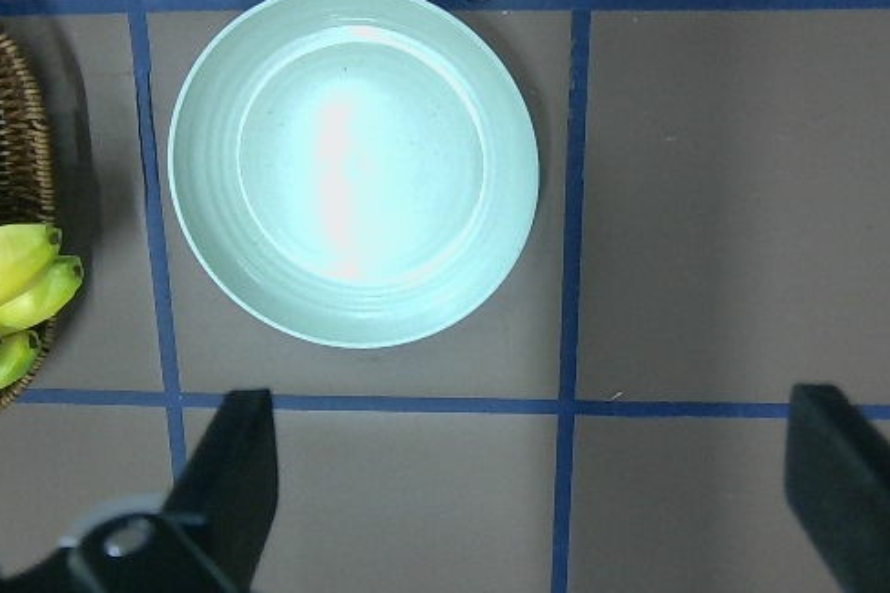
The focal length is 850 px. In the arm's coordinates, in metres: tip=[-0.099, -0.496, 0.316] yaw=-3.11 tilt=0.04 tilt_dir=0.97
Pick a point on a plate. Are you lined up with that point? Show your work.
Plate: at (354, 157)
Where the gripper would land: (518, 132)
Error right in the image ≈ -0.090 m
Error up in the image ≈ -0.015 m
Image right, in the arm's axes = (cos(yaw), sin(yaw)) = (cos(-3.11), sin(-3.11)) = (-1.000, -0.032)
Image up, in the arm's axes = (-sin(yaw), cos(yaw)) = (0.032, -1.000)
Move = error right * image right + error up * image up = -0.090 * (-1.000, -0.032) + (-0.015) * (0.032, -1.000) = (0.090, 0.018) m
Goal = tip + move = (-0.099, -0.496) + (0.090, 0.018) = (-0.009, -0.478) m
Distance to move = sqrt(0.090^2 + 0.018^2) = 0.092 m
Lined up (within 0.02 m)? 0.092 >= 0.02, so no
